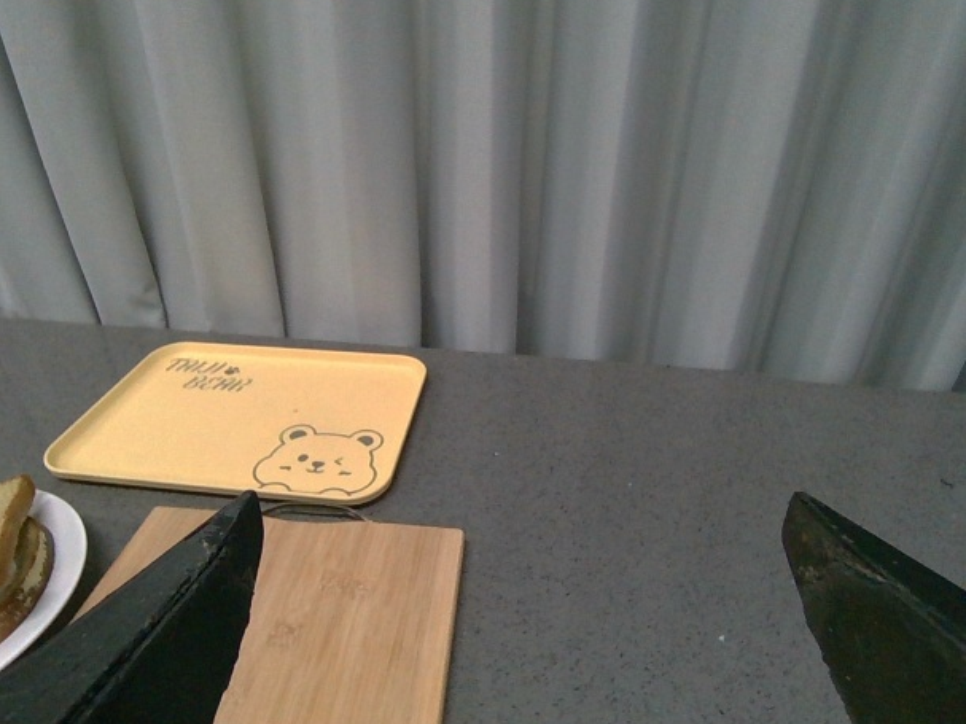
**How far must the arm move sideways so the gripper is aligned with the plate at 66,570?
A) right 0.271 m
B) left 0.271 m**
B)

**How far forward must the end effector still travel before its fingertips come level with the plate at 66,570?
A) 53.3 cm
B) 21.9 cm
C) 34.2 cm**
B)

